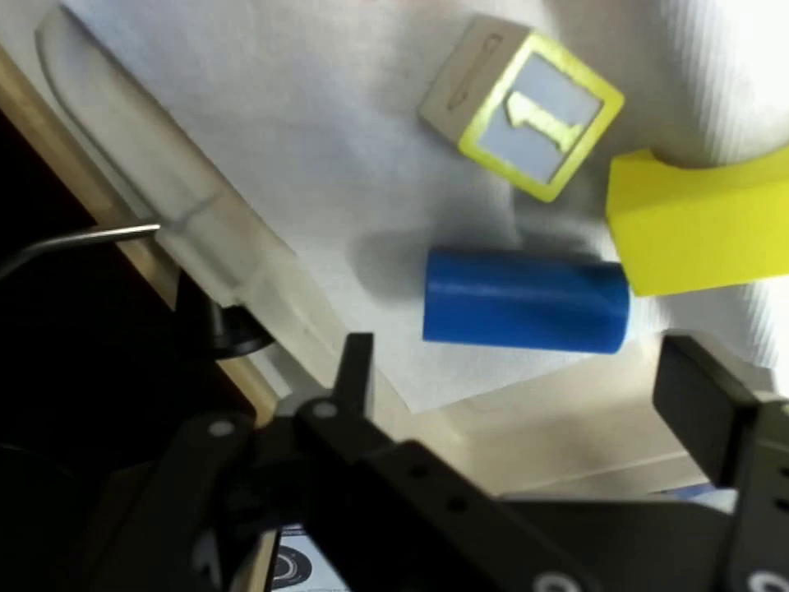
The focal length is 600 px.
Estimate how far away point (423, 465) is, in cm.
9.4
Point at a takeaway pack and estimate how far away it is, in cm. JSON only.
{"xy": [570, 432], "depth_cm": 25.0}
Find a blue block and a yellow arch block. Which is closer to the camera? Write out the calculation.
Blue block: at (525, 302), depth: about 18.2 cm
Yellow arch block: at (763, 215), depth: about 14.0 cm
Depths: 14.0 < 18.2
Answer: yellow arch block
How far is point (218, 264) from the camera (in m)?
0.18
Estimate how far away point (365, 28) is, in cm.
14.8
